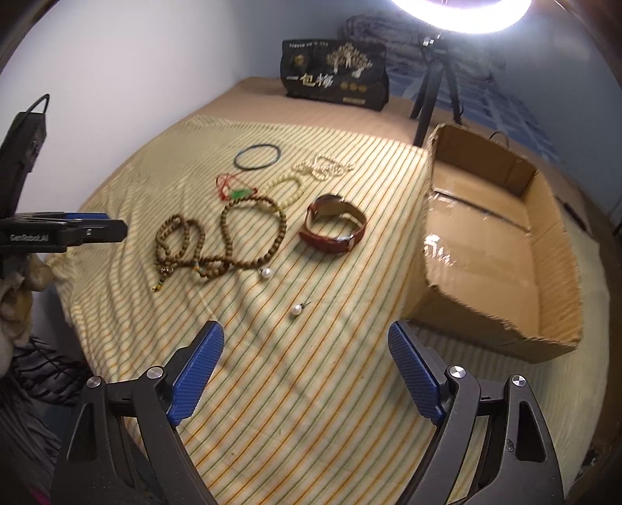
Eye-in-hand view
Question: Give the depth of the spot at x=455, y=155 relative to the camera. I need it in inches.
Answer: About 10.3 in from the camera.

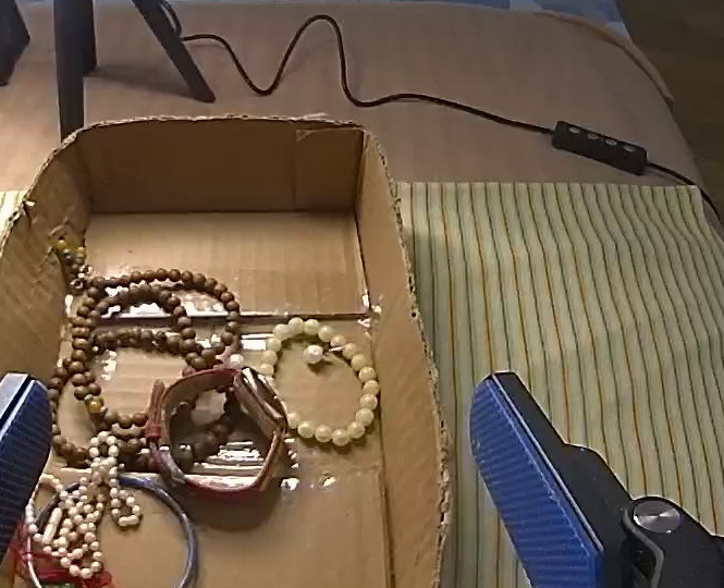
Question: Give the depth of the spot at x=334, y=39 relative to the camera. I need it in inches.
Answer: About 20.1 in from the camera.

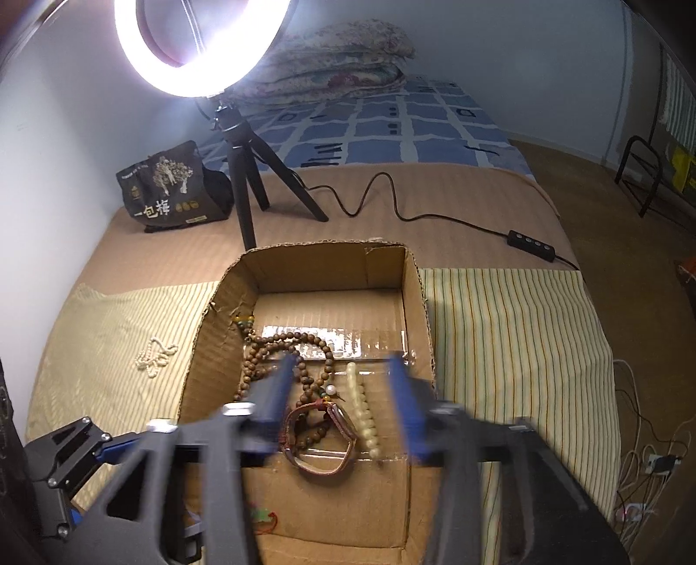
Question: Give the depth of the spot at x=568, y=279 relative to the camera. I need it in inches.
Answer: About 9.2 in from the camera.

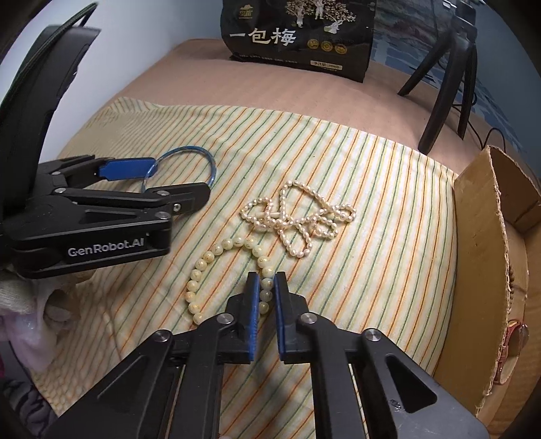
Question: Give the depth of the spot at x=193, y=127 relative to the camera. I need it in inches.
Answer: About 7.5 in from the camera.

